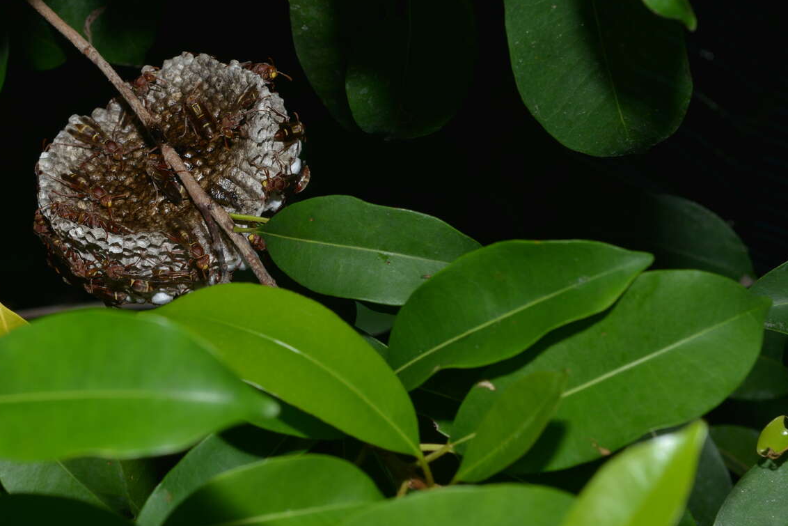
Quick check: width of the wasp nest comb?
10 centimeters.
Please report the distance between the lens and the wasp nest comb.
42 centimeters.
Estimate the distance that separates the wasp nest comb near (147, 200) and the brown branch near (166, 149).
4 centimeters.
